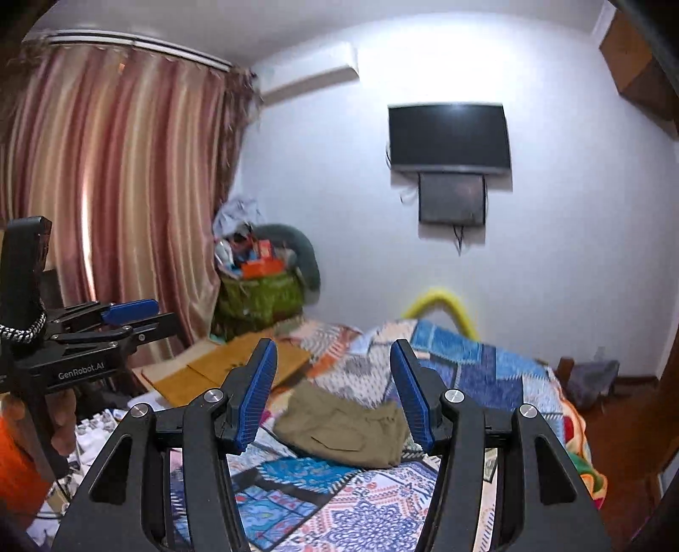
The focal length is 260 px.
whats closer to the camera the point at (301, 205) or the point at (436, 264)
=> the point at (436, 264)
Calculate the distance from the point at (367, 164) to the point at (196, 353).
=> ~4.9 ft
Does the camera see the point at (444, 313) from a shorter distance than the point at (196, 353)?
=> no
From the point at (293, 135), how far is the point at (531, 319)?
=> ~6.9 ft
